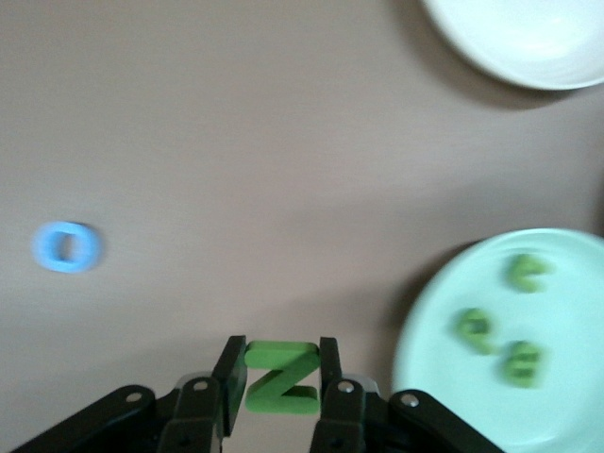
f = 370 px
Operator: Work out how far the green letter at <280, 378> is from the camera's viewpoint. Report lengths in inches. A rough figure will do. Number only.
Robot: 6
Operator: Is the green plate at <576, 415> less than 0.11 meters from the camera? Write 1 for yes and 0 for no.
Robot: 0
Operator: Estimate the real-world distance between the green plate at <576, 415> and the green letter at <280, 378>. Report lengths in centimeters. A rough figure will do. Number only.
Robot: 24
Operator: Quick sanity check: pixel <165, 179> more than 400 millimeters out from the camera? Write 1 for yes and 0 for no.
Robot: 0
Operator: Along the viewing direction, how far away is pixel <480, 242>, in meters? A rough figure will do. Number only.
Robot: 0.26
